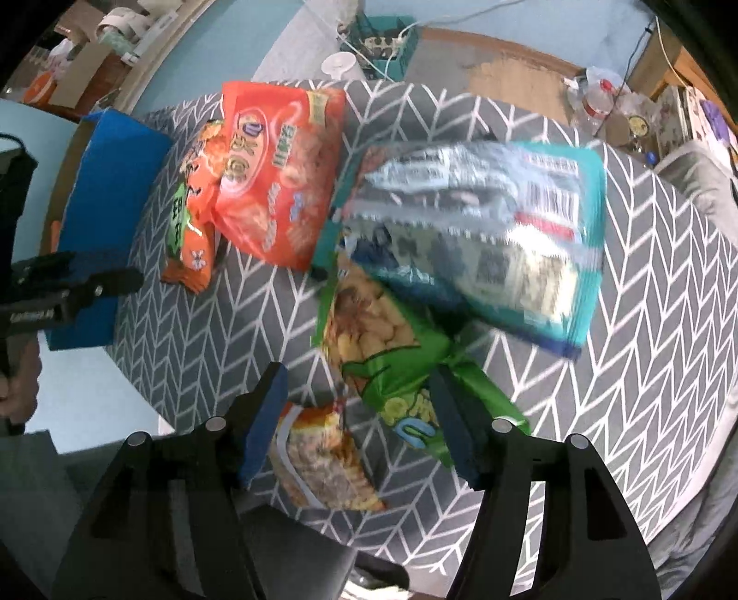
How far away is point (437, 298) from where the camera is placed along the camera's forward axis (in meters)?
0.146

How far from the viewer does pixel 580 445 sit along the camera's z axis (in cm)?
5.6

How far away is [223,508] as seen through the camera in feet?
0.145

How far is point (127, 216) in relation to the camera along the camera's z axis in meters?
0.257

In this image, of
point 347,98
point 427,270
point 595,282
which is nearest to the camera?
point 595,282

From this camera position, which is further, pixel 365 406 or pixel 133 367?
pixel 133 367

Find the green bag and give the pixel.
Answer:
(383, 360)

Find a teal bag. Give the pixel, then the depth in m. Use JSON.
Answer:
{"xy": [480, 240], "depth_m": 0.123}

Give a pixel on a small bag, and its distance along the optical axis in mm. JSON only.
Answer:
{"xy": [323, 462], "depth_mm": 166}

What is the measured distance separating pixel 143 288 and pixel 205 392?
0.508ft

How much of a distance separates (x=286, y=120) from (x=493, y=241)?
6.48 inches

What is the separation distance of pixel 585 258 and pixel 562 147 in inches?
2.25

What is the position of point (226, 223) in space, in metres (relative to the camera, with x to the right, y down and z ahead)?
(-0.091, -0.054, 0.180)

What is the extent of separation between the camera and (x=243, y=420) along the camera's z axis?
0.076m

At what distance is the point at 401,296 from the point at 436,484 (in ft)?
0.470

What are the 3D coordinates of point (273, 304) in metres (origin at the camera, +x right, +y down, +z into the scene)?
(-0.064, 0.003, 0.214)

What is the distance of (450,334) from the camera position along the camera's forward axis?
173 mm

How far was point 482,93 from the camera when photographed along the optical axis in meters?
0.792

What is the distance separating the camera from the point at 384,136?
19.0cm

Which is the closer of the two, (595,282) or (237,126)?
(595,282)
